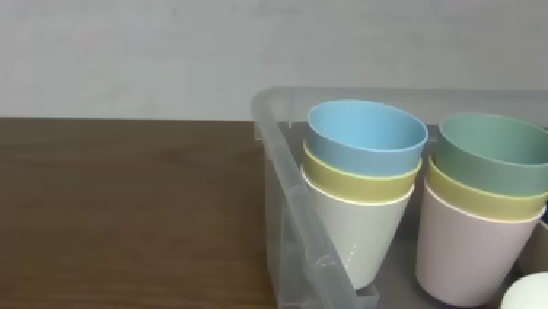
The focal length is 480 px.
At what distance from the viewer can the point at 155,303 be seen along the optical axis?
1.070 ft

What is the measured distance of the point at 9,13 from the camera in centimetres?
53.4

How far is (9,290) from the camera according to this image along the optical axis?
326mm

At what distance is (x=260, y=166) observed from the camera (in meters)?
0.521

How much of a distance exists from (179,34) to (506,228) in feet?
1.374

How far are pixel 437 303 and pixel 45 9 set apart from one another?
0.503 m

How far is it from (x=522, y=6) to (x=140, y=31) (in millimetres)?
459

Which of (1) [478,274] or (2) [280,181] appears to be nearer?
(2) [280,181]

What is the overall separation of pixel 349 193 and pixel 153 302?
0.159 m

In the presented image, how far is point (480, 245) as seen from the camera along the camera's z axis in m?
0.292

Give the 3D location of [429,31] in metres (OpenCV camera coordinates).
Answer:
(0.189, -0.149, 0.593)

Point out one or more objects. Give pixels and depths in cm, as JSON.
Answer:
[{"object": "pale wall", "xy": [88, 15], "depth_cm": 54.3}]

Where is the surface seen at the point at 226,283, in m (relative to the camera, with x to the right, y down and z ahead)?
(-0.036, 0.098, 0.352)

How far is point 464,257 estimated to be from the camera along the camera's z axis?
0.302 meters

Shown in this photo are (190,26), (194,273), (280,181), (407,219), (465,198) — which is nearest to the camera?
(280,181)

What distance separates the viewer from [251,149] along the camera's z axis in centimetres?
55.5

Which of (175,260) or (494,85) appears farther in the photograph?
(494,85)

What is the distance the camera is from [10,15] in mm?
535
